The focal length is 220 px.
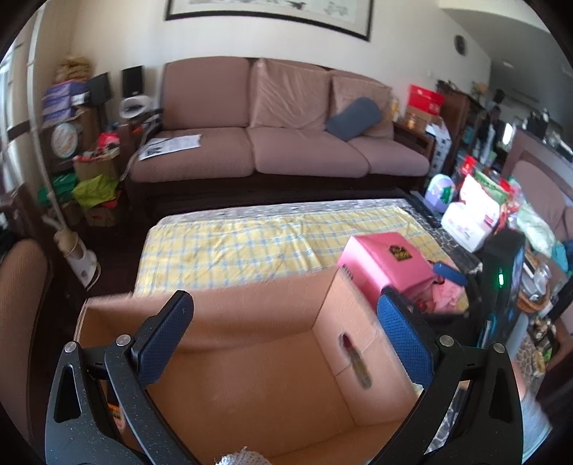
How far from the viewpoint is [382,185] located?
1293 millimetres

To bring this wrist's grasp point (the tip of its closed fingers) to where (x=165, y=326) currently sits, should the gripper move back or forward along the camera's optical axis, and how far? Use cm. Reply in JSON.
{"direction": "back", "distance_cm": 5.3}

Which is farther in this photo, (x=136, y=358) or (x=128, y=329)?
(x=128, y=329)

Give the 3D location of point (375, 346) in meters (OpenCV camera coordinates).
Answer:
(0.087, 0.112, 0.179)

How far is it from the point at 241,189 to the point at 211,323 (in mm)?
883

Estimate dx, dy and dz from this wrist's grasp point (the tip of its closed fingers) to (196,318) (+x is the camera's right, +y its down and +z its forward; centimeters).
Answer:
(-9.8, 6.4, 8.8)

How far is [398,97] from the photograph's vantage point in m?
1.759

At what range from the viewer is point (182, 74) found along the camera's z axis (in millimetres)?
1083

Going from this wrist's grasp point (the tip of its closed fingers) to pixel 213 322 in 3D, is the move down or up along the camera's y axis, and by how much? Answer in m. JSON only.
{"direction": "down", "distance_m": 0.073}

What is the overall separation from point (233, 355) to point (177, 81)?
1.565 meters

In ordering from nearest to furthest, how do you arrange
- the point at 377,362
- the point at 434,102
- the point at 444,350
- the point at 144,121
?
the point at 444,350
the point at 377,362
the point at 144,121
the point at 434,102

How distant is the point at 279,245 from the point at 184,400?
0.349 metres

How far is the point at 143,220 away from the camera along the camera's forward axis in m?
1.051

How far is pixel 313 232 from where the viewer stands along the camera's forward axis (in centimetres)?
51.4

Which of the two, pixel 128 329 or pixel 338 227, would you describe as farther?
pixel 338 227

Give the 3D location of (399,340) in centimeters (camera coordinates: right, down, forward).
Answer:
(5.1, 4.9, 8.0)

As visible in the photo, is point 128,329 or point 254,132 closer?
point 128,329

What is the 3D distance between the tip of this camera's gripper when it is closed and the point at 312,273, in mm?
102

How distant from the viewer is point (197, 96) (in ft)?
3.852

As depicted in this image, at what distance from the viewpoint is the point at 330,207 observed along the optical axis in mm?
626

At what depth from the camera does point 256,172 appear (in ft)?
3.338

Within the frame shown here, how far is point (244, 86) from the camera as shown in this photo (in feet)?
4.068

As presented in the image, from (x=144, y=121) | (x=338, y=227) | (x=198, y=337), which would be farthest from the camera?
(x=144, y=121)

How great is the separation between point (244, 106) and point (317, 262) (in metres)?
1.275

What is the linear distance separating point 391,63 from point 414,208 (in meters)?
1.850

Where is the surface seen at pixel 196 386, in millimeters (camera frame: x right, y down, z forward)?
(-121, 214, 230)

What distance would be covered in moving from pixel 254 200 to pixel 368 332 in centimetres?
97.6
